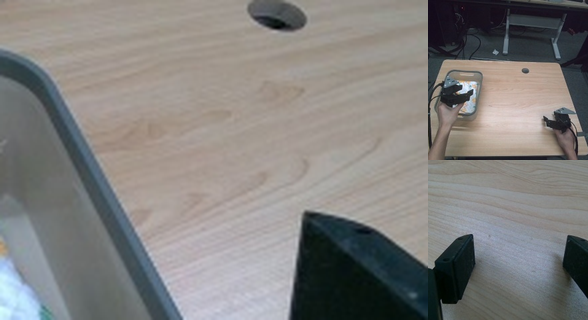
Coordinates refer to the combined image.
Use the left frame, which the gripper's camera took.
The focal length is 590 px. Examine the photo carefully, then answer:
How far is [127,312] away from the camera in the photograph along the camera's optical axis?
0.206 metres

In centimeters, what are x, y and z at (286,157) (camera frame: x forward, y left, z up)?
(39.3, -4.4, 0.1)

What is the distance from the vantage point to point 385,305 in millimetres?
82

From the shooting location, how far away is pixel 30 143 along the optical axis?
0.882 feet

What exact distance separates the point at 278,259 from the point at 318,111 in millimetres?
140

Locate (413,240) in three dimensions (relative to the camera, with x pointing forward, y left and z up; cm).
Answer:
(36.8, -11.2, -4.8)

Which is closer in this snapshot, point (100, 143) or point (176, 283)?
point (176, 283)

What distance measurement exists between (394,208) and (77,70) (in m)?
0.223

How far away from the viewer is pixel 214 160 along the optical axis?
1.227 feet

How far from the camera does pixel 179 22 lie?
18.78 inches

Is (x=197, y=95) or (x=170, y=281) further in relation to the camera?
(x=197, y=95)

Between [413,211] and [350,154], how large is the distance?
5.3 cm

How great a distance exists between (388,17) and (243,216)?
0.943ft

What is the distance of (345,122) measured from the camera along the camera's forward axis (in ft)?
1.424

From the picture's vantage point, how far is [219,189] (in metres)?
0.357

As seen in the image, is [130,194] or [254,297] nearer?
[254,297]

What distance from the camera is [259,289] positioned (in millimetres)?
313
